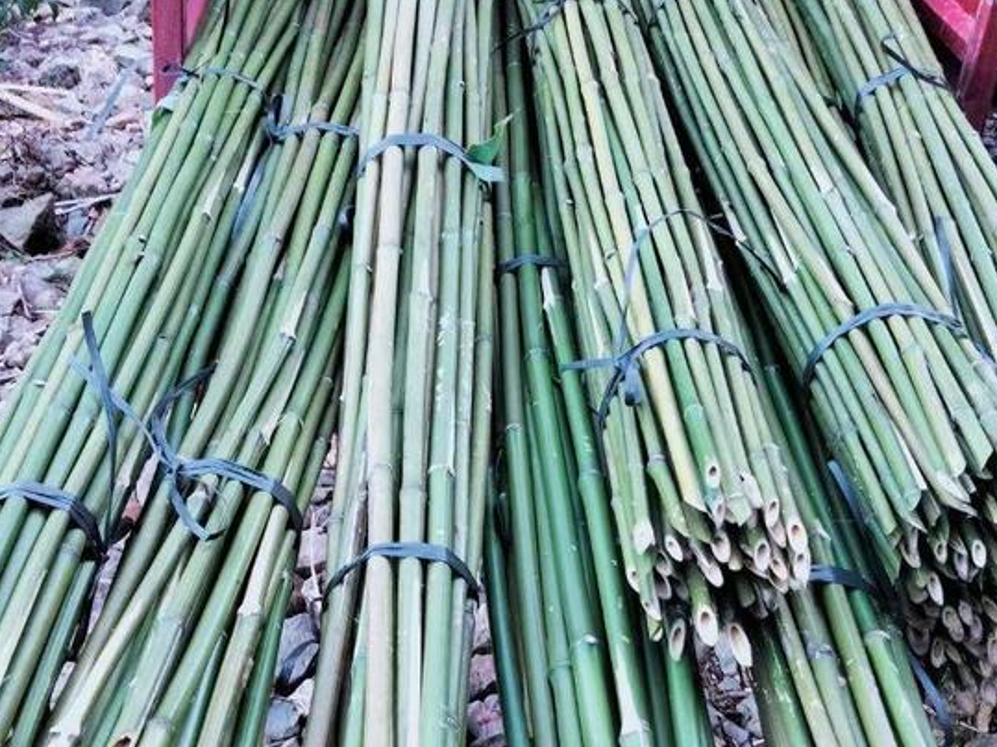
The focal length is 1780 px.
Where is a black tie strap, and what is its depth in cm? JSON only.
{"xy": [411, 553], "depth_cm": 195.6}
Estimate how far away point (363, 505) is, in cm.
201.8
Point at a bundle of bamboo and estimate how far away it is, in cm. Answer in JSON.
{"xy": [400, 413], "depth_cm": 210.3}
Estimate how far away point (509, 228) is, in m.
2.548
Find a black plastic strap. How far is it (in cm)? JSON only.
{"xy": [872, 318], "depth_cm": 217.8}
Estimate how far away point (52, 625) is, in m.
1.921
